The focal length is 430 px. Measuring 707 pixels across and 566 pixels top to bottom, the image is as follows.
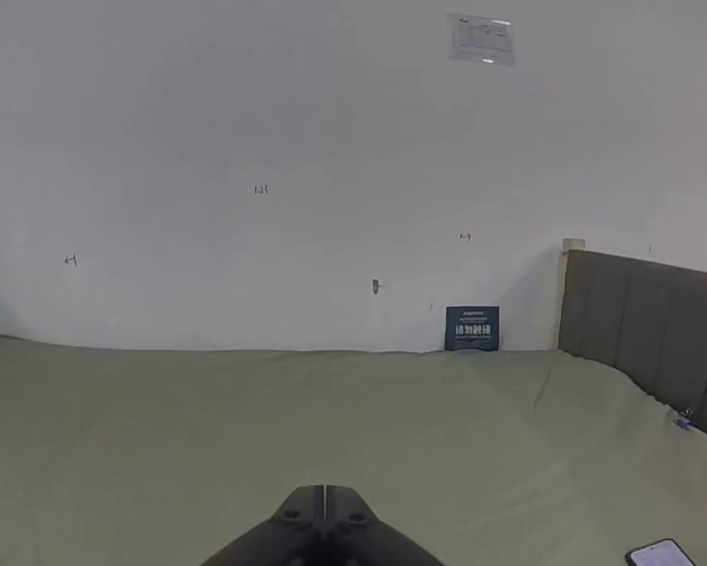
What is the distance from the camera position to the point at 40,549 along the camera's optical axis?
34.5 cm

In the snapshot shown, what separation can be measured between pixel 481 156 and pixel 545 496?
1000 millimetres

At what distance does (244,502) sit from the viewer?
0.505 m

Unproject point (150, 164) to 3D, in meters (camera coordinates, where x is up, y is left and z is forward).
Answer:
(0.364, 0.608, 1.164)

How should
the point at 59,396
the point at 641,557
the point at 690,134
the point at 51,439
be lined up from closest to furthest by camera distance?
the point at 641,557 → the point at 51,439 → the point at 59,396 → the point at 690,134

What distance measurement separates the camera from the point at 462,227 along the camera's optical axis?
1259mm

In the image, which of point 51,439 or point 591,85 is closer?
point 51,439

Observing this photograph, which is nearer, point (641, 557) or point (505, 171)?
point (641, 557)

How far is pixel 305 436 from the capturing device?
699 millimetres

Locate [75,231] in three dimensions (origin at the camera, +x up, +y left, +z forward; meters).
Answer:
(0.175, 0.881, 1.169)

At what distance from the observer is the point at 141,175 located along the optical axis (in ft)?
3.828

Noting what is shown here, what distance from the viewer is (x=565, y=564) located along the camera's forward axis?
385 millimetres

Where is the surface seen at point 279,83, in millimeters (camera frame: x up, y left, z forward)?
(589, 212, 1165)

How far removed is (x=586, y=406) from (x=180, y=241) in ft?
3.742

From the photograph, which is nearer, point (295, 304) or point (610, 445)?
point (610, 445)

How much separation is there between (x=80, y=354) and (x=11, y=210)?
1.967 ft

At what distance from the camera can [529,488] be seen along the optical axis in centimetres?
53.2

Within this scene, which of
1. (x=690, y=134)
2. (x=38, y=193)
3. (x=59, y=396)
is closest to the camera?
(x=59, y=396)

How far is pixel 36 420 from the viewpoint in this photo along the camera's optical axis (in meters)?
0.645

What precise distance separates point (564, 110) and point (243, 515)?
1.419 meters

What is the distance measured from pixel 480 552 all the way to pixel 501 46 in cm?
135.8

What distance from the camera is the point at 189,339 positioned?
1237 mm

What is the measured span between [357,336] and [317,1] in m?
1.041
